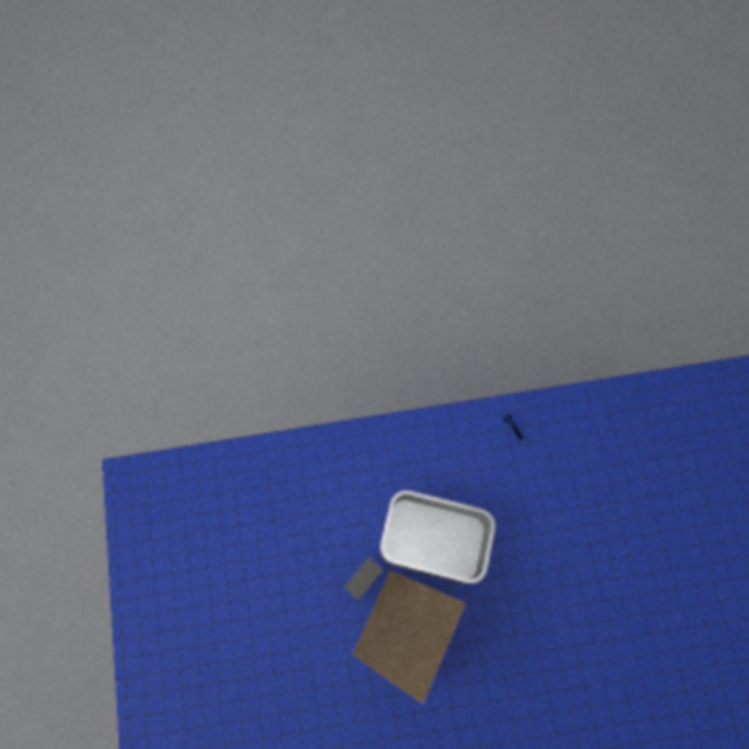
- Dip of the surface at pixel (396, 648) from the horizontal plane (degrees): 58 degrees
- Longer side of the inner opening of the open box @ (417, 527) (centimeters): 12.3 cm
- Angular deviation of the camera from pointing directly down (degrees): 17 degrees
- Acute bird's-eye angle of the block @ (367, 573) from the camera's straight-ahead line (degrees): 40 degrees
